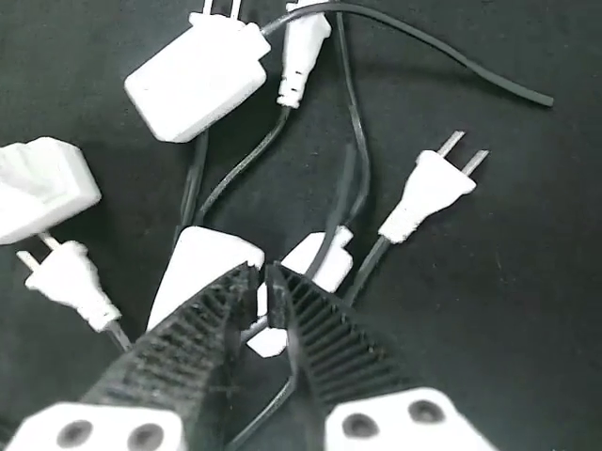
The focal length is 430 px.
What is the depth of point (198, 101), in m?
0.170
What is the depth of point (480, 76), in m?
0.184
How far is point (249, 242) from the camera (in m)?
0.190
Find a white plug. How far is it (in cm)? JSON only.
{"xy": [66, 277], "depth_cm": 18.2}
